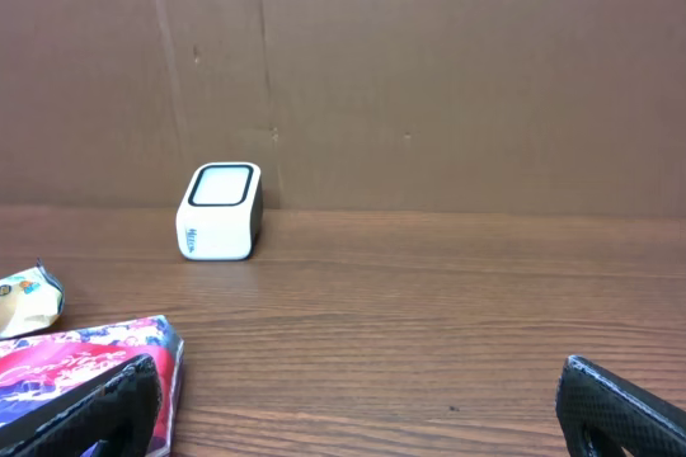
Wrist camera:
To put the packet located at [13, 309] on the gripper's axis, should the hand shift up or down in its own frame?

down

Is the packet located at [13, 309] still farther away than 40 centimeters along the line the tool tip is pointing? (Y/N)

N

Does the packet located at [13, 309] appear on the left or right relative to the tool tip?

left

